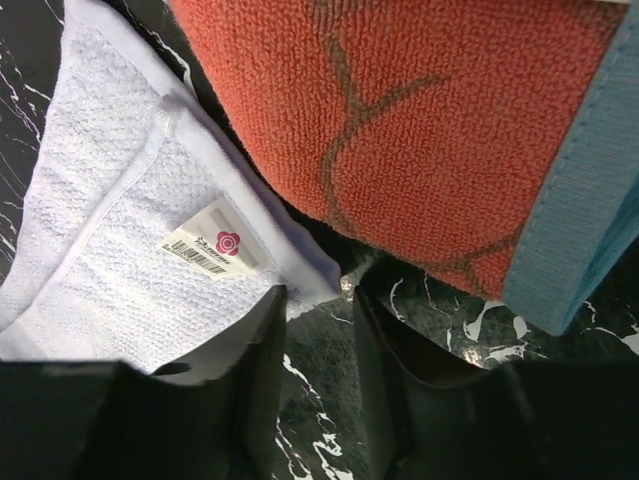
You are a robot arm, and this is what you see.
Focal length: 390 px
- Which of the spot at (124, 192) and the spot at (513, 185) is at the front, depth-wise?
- The spot at (513, 185) is the nearer one.
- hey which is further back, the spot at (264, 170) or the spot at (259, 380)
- The farther one is the spot at (264, 170).
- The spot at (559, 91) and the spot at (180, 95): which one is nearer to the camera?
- Going with the spot at (559, 91).
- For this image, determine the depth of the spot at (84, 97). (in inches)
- 6.3 inches, roughly.
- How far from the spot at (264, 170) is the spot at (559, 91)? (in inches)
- That's roughly 3.1 inches.
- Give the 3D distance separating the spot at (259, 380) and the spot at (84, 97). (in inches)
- approx 5.7 inches
